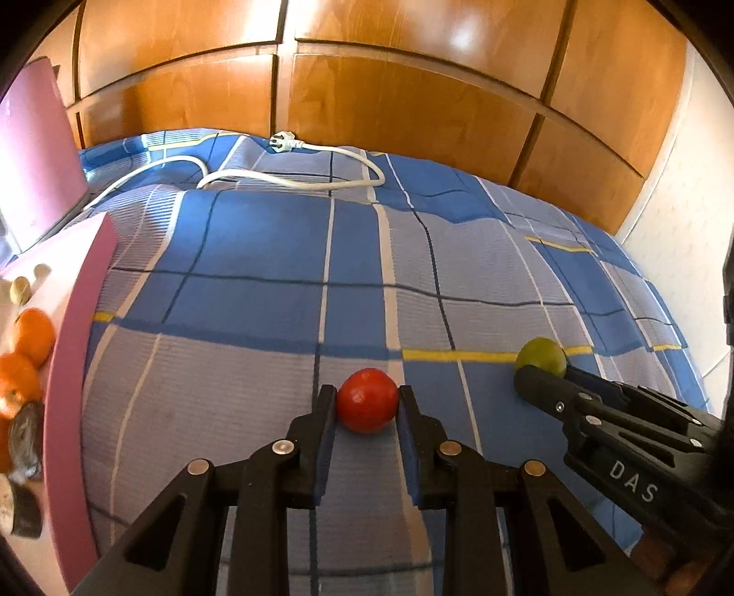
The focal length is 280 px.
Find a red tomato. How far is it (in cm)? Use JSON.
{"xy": [367, 400], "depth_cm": 10.5}
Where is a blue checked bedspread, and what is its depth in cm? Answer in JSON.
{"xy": [257, 284], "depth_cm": 16.2}
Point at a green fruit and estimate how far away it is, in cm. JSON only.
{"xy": [541, 355], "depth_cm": 13.4}
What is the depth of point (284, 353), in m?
0.137
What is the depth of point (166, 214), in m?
0.178
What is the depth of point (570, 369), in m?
0.135
